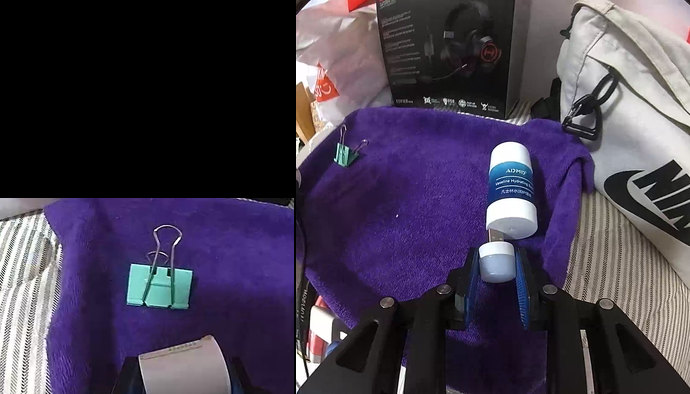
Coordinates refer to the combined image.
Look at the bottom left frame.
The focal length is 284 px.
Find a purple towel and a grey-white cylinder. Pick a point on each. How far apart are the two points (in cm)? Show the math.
Purple towel: at (262, 296), depth ≈ 22.0 cm
Grey-white cylinder: at (185, 379), depth ≈ 9.7 cm
Offset across the image ≈ 6.8 cm
Depth offset = 22.0 - 9.7 = 12.3 cm
Distance = √(offset across the image² + depth offset²) = √(6.8² + 12.3²) = 14.1 cm
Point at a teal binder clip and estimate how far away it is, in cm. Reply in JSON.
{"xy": [160, 286], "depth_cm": 18.6}
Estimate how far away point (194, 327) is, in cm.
18.8
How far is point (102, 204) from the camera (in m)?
0.202
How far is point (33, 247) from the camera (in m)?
0.205
